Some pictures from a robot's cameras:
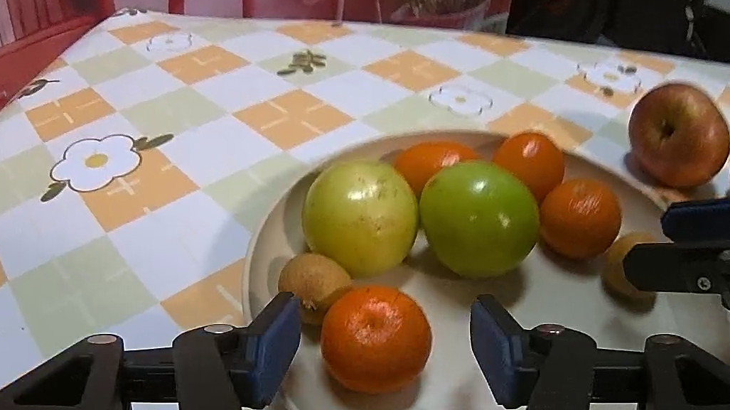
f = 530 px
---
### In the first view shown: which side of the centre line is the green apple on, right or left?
right

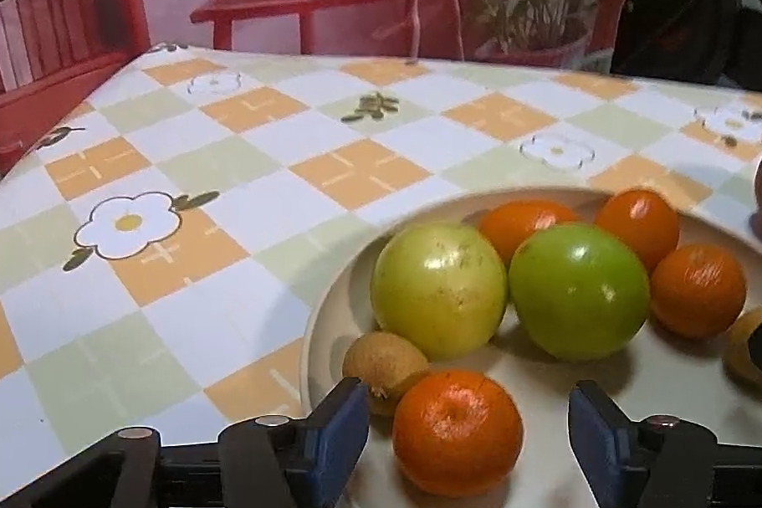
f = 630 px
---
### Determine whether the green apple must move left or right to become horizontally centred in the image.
left

